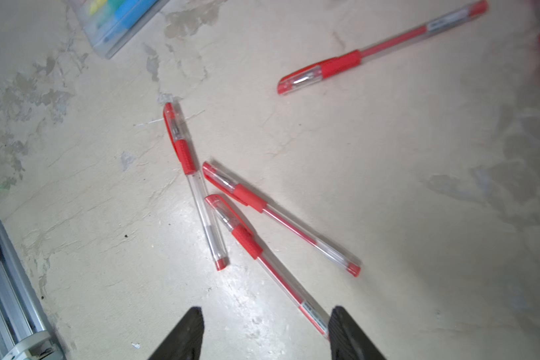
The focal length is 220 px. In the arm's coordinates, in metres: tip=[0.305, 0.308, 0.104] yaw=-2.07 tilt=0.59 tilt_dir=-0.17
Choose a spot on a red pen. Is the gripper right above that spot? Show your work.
Red pen: at (224, 180)
Going straight down, the gripper lands at: (291, 273)
Offset right in the image ≈ -0.055 m
Offset up in the image ≈ 0.071 m
Image right, in the arm's axes = (cos(yaw), sin(yaw)) = (cos(-2.07), sin(-2.07)) = (-0.479, -0.878)
Image up, in the arm's axes = (-sin(yaw), cos(yaw)) = (0.878, -0.479)
Move = offset right × image right + offset up × image up = -0.055 × (-0.479, -0.878) + 0.071 × (0.878, -0.479) = (0.089, 0.014) m
Goal = tip + move = (0.305, 0.308) + (0.089, 0.014) = (0.394, 0.322) m
Length of the move = √(0.089² + 0.014²) = 0.090 m
Lined up (within 0.02 m)? 0.090 ≥ 0.02, so no
